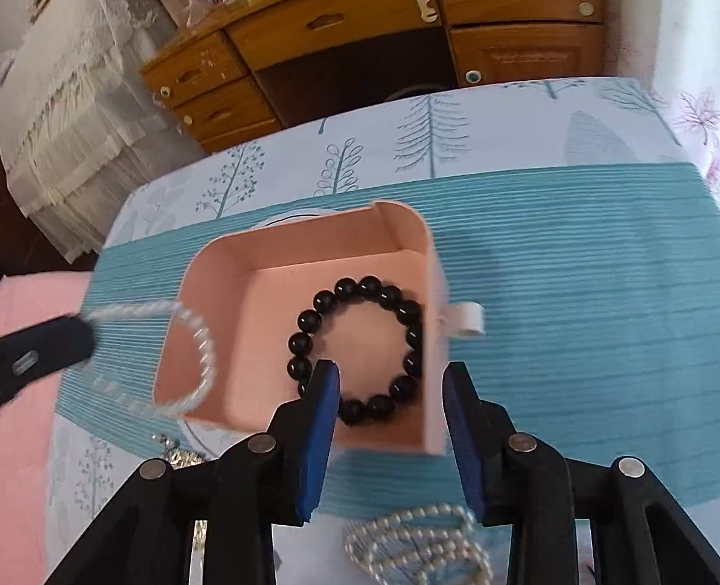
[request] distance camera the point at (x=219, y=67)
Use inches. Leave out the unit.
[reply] 31
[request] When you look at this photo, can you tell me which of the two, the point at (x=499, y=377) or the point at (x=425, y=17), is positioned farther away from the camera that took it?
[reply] point at (x=425, y=17)
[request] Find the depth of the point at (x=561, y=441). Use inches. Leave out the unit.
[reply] 6
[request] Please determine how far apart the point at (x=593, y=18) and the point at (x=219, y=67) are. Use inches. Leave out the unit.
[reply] 35
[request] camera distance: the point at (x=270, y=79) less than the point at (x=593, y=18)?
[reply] No
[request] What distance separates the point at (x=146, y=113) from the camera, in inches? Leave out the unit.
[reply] 38
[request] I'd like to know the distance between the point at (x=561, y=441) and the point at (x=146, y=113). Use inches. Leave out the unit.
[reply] 51
